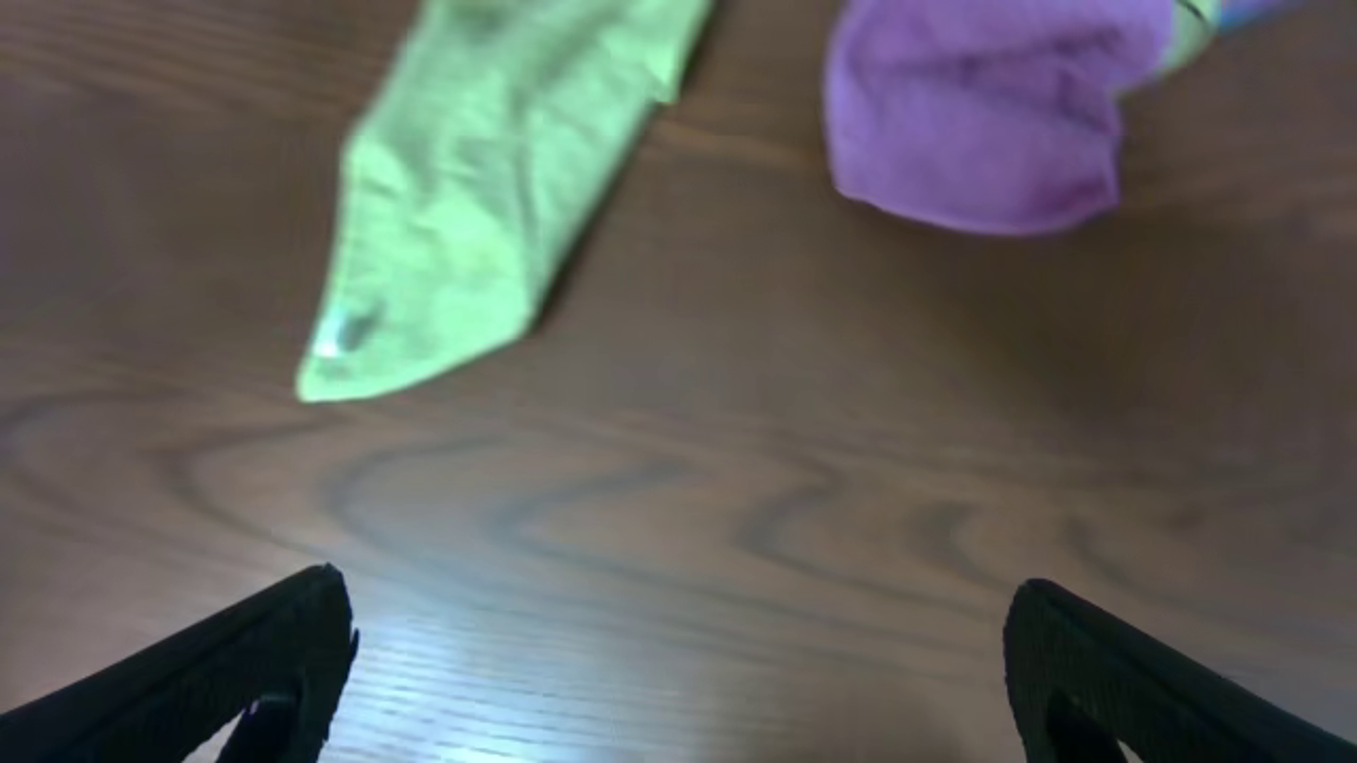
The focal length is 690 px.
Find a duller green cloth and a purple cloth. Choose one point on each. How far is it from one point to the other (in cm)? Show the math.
Duller green cloth: pixel (531, 81), depth ≈ 37.5 cm
Purple cloth: pixel (972, 83), depth ≈ 37.2 cm
Difference in the image plane ≈ 24.0 cm
Depth difference = 37.5 - 37.2 = 0.3 cm
Straight-line distance = sqrt(difference in the image plane^2 + depth difference^2) = sqrt(24.0^2 + 0.3^2) = 24.0 cm
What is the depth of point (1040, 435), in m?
0.376
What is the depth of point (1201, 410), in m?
0.376
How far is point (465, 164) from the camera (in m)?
0.360
